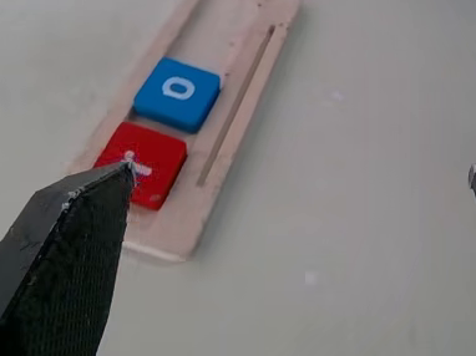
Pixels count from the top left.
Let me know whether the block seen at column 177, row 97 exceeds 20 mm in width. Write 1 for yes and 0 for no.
1
